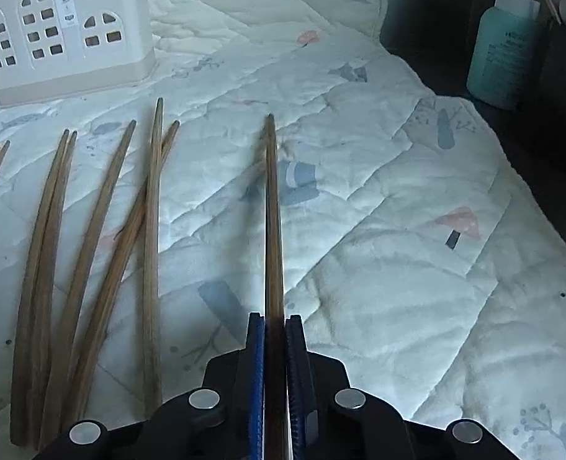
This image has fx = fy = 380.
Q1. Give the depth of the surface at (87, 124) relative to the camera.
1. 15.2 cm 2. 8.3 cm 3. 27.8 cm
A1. 3.

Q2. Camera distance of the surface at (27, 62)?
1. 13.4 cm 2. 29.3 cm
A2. 2.

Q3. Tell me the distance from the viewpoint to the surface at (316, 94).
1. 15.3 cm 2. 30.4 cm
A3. 2.

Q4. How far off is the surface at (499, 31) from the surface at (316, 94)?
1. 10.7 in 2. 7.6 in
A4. 2.

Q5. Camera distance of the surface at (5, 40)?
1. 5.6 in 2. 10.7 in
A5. 2.

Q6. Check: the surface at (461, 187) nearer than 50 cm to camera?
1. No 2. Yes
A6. 2.

